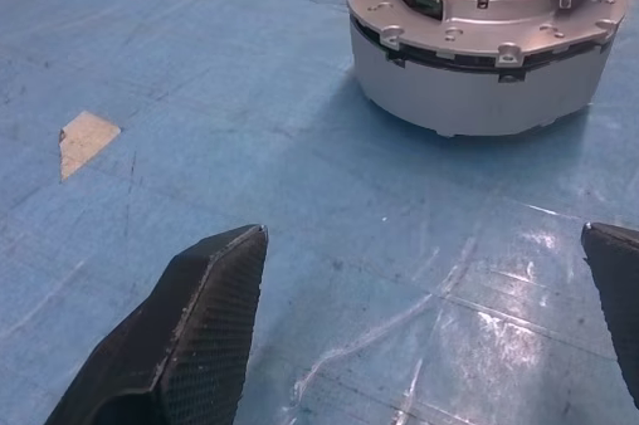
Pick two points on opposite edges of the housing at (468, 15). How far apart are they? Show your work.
Physical span ≈ 8.5 cm
Edge pixels: (350, 15), (624, 15)
Span in pixels = 624 − 350 = 274 px
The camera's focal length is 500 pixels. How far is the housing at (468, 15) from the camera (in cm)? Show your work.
Distance from the camera = focal length × physical span / span in pixels = 500 × 8.5 / 274 = 15.5 cm
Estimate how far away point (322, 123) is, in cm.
18.9
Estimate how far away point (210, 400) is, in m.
0.07
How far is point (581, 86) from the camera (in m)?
0.16
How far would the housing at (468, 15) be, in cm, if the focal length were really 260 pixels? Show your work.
Distance from the camera = focal length × physical span / span in pixels = 260 × 8.5 / 274 = 8.1 cm
